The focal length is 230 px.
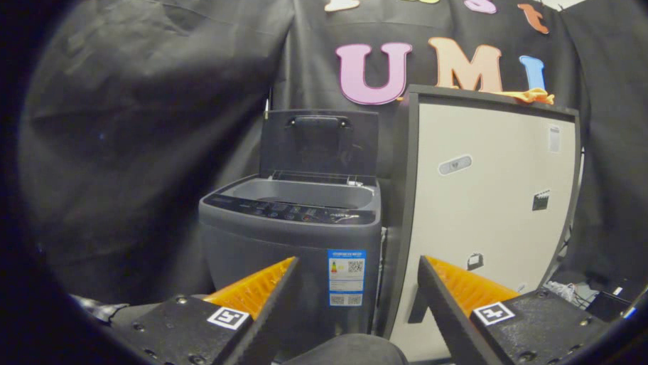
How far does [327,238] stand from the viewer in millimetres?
367

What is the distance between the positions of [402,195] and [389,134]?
21.10 inches

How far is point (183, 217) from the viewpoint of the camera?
1.994 feet

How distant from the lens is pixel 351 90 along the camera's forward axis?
2.729ft

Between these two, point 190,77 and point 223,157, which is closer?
point 190,77

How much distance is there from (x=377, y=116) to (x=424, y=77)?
365 mm

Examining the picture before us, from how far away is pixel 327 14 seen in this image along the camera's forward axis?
775 mm

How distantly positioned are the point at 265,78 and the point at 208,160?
39.6cm

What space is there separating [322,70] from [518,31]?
3.133ft

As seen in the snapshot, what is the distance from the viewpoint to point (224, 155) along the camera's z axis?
0.727 metres

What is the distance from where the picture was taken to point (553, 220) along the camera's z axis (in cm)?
28.0

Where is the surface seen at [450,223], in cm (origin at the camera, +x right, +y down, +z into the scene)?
(19.5, 7.8, 32.4)

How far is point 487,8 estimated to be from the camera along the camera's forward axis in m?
0.559

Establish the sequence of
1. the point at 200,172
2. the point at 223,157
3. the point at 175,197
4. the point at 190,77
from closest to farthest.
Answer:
1. the point at 190,77
2. the point at 175,197
3. the point at 200,172
4. the point at 223,157

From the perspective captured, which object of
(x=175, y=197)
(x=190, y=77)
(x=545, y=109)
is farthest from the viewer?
(x=175, y=197)

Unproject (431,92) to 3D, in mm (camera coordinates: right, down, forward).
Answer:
(153, -151, 290)

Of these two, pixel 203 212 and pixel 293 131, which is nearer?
pixel 203 212

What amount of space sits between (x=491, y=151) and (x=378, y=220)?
22.8cm

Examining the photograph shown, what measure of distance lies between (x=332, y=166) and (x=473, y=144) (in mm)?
405

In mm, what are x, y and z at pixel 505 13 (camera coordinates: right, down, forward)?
(805, -915, 533)

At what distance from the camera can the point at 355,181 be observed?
0.635 metres

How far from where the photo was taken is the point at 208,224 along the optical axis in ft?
1.352
